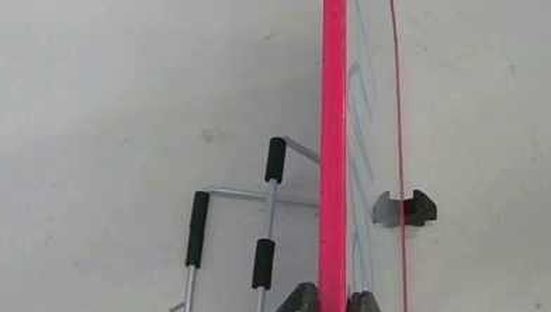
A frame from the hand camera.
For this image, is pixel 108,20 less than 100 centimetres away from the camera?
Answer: yes
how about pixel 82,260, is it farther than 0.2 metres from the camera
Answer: yes
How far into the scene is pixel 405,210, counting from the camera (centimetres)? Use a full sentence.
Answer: The depth of pixel 405,210 is 46.1 centimetres.
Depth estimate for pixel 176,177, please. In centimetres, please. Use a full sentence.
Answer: In this image, the depth of pixel 176,177 is roughly 44.5 centimetres.
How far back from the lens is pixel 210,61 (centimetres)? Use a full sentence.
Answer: In camera coordinates, pixel 210,61 has a depth of 49.2 centimetres.
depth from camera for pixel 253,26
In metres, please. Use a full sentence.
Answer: The camera is separated from pixel 253,26 by 0.514 metres.
